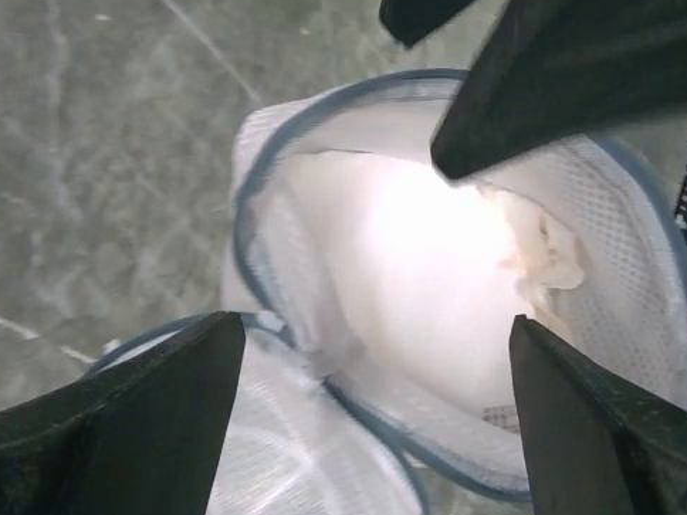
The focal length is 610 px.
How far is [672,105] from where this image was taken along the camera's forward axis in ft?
0.392

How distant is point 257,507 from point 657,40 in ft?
0.687

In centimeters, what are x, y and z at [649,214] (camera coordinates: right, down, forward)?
(11.6, -1.6, 22.2)

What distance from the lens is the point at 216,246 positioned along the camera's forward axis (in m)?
0.321

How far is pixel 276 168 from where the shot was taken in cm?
20.8

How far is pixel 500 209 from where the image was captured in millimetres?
293

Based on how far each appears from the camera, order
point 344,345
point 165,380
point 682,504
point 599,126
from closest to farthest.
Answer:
point 682,504 < point 165,380 < point 599,126 < point 344,345

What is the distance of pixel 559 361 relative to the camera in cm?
10.7

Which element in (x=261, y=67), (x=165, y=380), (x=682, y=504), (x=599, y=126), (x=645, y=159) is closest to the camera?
(x=682, y=504)

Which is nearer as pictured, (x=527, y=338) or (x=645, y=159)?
(x=527, y=338)

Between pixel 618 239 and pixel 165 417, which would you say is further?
pixel 618 239

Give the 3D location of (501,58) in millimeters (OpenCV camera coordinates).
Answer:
(31, -39, 117)

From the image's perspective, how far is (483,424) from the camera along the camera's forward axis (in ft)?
0.720

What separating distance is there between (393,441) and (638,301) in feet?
0.383

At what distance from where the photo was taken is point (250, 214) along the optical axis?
212 millimetres

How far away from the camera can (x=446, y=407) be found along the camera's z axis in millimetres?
219

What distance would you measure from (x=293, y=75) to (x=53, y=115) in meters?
0.125

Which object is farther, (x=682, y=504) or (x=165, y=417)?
(x=165, y=417)

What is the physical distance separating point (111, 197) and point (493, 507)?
250 millimetres

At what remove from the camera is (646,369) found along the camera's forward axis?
24.2 centimetres

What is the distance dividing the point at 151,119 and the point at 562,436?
0.287 meters

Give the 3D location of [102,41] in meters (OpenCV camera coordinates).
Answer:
(-0.127, -0.115, 0.338)

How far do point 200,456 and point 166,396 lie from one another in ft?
0.078
